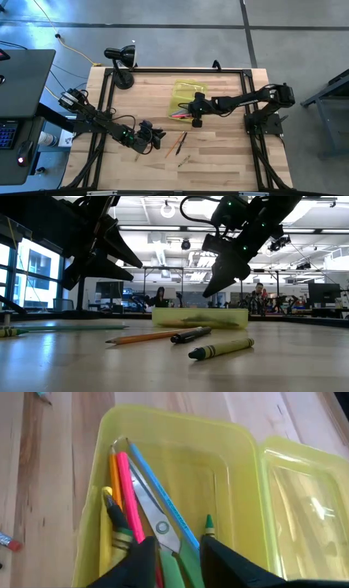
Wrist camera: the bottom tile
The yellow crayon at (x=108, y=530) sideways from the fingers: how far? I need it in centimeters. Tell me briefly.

Estimate: 4.8 centimeters to the left.

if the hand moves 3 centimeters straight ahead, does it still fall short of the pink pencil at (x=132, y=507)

yes

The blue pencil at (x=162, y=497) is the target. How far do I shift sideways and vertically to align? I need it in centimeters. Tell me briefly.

That's 0.5 centimeters to the left and 0.0 centimeters up.

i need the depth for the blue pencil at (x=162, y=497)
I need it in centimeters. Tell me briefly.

That's 18.4 centimeters.

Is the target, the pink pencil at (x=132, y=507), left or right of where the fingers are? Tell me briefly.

Left for the pink pencil at (x=132, y=507).

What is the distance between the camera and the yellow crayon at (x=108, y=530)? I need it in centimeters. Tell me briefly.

The depth is 16.3 centimeters.

